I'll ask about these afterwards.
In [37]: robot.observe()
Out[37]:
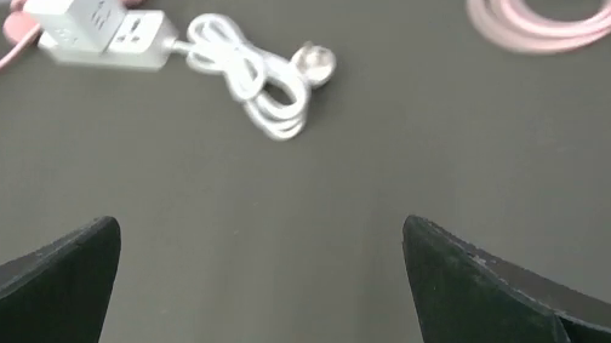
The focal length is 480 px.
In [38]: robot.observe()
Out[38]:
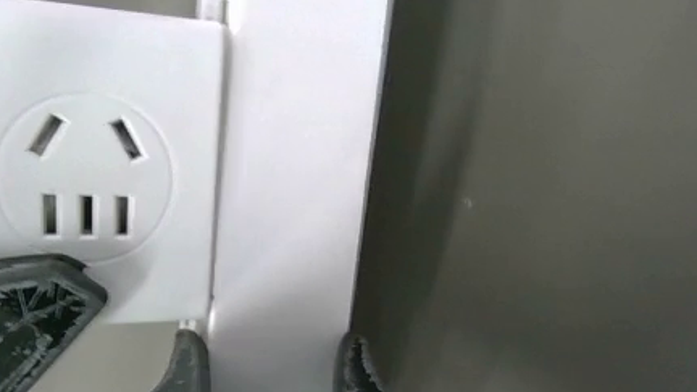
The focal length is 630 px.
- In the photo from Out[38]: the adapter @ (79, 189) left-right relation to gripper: Left.
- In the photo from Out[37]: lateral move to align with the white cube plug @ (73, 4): Left by 18.0 cm.
